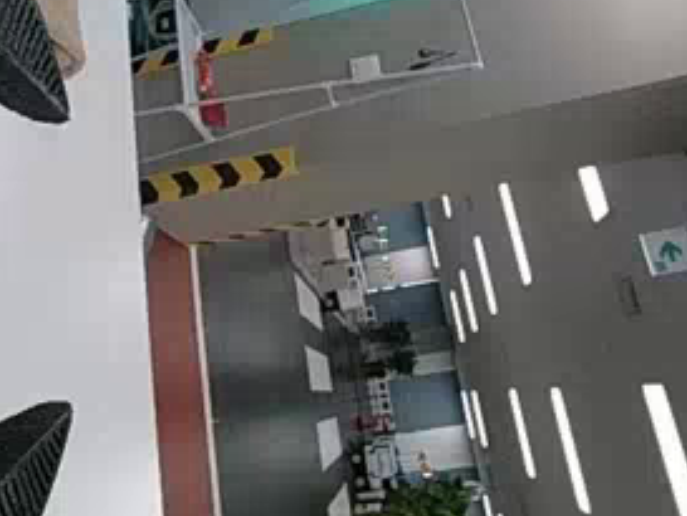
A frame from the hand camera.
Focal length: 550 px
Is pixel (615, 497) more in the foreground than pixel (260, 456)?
no
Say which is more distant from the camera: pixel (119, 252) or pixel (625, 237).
pixel (625, 237)
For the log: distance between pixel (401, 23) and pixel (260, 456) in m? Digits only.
3.1
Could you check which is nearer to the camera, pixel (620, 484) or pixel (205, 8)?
pixel (205, 8)
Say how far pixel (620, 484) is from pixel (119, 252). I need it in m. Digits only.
5.3
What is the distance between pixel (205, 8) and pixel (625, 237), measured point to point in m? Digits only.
3.0
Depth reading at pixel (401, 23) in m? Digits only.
2.4
